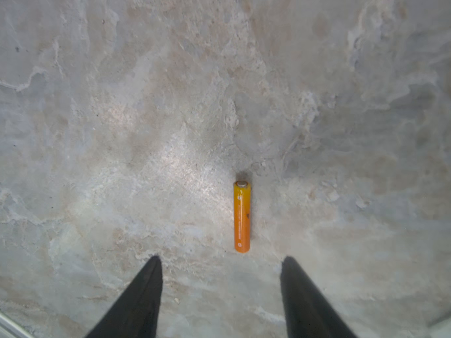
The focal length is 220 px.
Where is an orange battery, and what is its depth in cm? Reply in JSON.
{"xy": [241, 186], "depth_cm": 12.9}
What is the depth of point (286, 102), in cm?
11.9
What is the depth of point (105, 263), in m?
0.175
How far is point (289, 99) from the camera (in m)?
0.119
